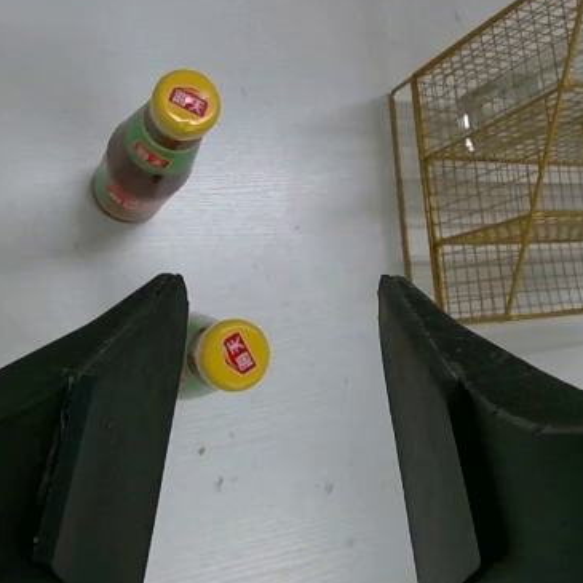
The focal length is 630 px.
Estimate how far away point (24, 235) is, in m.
0.432
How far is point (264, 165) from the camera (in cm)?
51.9
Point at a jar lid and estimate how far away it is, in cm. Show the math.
Location: (186, 98)
Endpoints: (150, 105), (219, 105)
Size in the image = 219 - 150 = 69 px
True size ~ 3.3 cm
Depth = focal length * true size / size in the image = 630 * 3.3 / 69 = 30.1 cm
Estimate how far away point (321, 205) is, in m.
0.534
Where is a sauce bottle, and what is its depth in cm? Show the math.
Location: (147, 162)
Endpoints: (118, 126), (192, 163)
Size in the image = sqrt((192 - 118)**2 + (163 - 126)**2) = 83 px
True size ~ 4.8 cm
Depth = focal length * true size / size in the image = 630 * 4.8 / 83 = 36.4 cm
